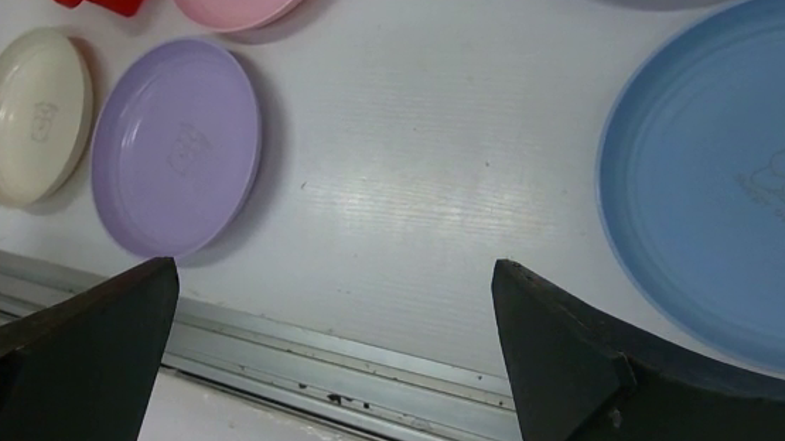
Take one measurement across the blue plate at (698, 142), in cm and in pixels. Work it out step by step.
Physical size ≈ 16.9 cm
Edges: (695, 26), (695, 334)
Size in pixels = 334 − 26 = 308 px
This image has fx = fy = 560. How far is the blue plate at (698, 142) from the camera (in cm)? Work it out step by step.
Depth = focal length × physical size / size in pixels = 560 × 16.9 / 308 = 30.7 cm
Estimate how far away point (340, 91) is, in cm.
43.3
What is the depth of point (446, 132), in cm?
38.7
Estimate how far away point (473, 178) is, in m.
0.374
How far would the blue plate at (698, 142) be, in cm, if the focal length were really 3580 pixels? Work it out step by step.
Depth = focal length × physical size / size in pixels = 3580 × 16.9 / 308 = 196.4 cm
